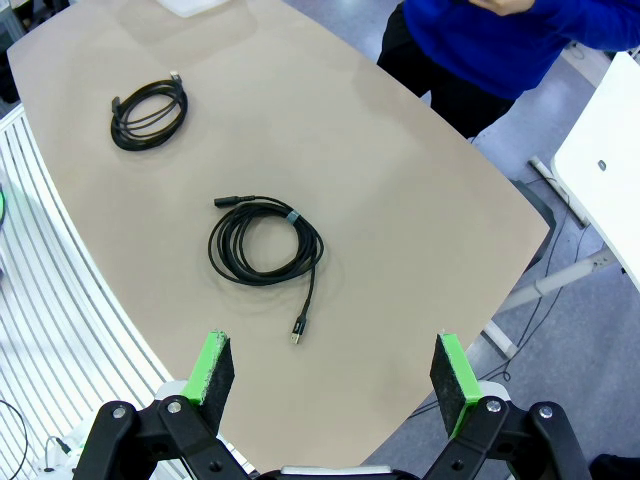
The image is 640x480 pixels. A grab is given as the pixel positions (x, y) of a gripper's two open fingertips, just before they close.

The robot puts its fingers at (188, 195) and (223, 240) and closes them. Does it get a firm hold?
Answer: No

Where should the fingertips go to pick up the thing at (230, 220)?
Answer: [[209, 219], [256, 238]]

